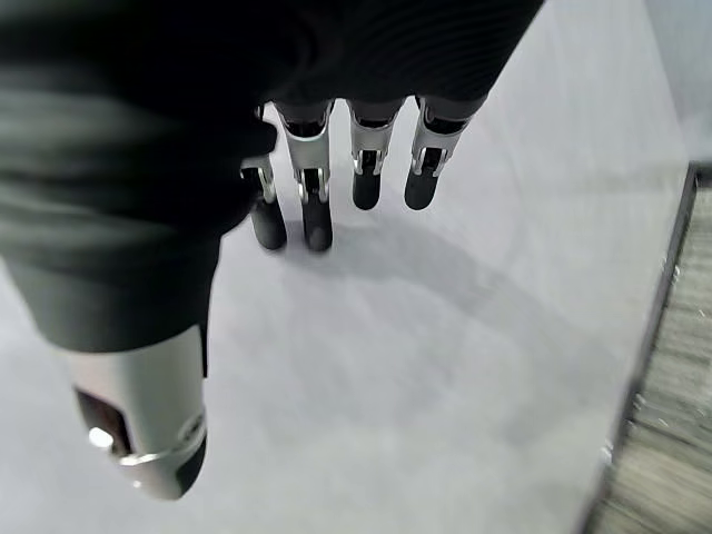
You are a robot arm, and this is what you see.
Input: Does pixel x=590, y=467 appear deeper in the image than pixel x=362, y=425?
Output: yep
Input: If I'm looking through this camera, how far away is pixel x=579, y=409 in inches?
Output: 17.3 in
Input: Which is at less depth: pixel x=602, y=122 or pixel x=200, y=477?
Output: pixel x=200, y=477
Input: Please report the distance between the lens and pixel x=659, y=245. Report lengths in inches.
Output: 20.0 in
